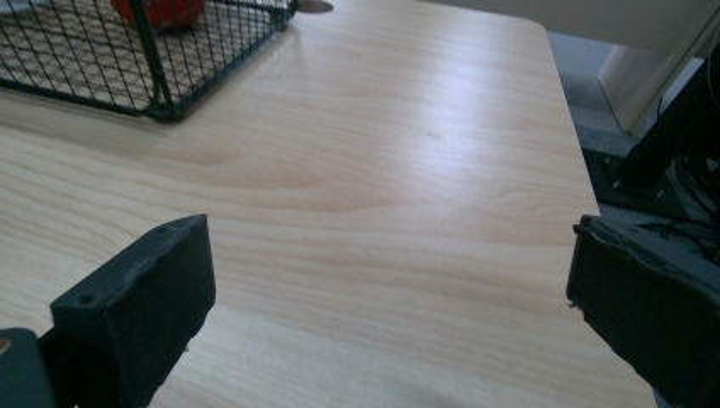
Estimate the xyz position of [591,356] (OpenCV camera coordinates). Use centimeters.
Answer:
(9.0, 5.9, 14.1)

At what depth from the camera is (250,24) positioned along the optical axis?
1.095ft

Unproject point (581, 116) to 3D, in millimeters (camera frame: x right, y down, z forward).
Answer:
(960, -376, 1583)

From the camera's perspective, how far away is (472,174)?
0.693 feet

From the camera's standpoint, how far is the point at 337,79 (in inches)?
10.94

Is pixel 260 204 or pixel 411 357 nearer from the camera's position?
pixel 411 357

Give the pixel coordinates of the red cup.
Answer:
[157,9]

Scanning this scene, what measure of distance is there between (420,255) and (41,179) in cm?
18.6

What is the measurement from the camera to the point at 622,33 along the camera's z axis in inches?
54.11

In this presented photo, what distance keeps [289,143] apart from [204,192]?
5.8 cm

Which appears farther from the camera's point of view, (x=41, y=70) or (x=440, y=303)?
(x=41, y=70)

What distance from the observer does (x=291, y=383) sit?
0.408 feet

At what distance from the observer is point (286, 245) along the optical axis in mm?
164

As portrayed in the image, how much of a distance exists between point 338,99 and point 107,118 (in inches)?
5.61

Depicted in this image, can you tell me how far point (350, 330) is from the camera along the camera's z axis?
139 millimetres

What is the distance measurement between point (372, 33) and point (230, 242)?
0.270m

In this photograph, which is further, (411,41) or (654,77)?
(654,77)

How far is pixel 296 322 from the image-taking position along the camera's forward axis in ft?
0.459
